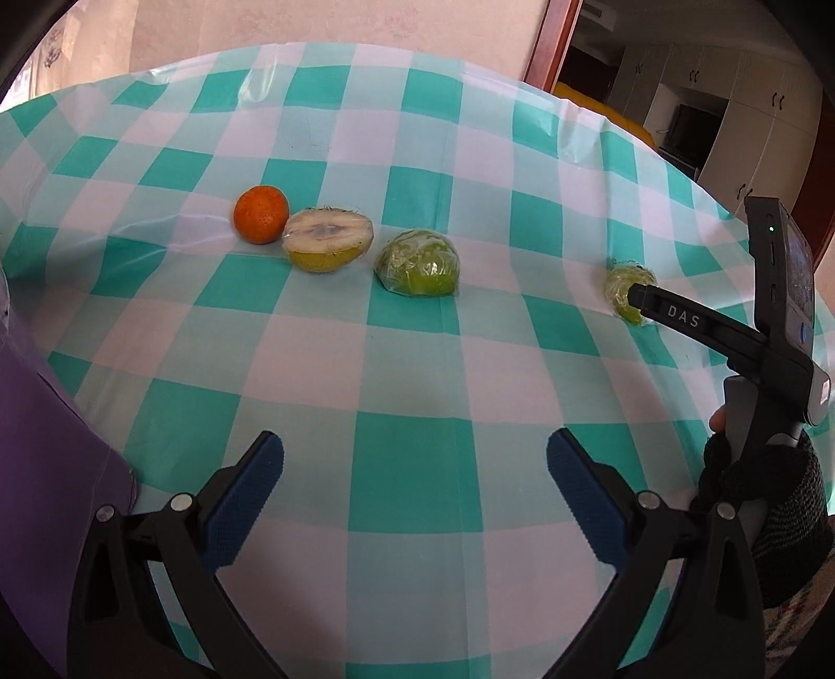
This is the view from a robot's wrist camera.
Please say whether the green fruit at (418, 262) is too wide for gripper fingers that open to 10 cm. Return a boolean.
false
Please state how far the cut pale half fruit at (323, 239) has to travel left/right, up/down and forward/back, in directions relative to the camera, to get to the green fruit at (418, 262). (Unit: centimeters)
right: 6.0; down: 1.5; forward: 0.9
